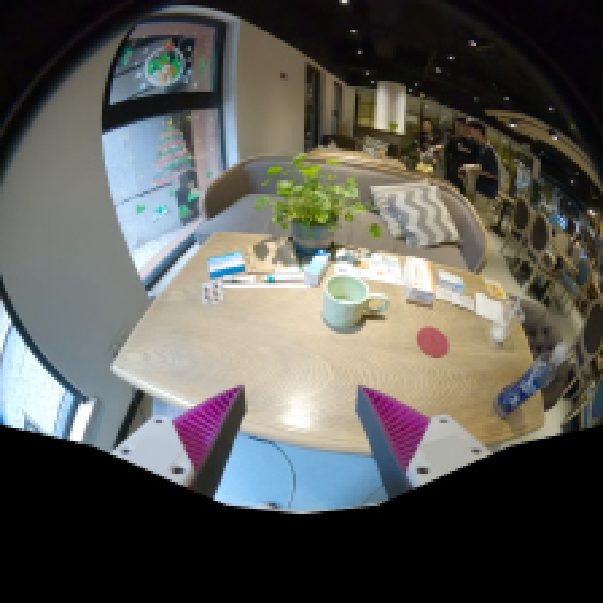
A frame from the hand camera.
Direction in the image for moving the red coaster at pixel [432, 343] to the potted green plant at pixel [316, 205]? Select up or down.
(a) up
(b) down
(a) up

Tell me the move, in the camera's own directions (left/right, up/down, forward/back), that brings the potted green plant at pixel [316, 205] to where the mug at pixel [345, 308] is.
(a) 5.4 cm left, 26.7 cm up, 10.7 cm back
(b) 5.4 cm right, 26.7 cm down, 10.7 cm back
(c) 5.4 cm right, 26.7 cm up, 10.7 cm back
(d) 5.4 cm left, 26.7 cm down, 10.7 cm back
(b) 5.4 cm right, 26.7 cm down, 10.7 cm back

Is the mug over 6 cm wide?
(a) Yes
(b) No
(a) Yes

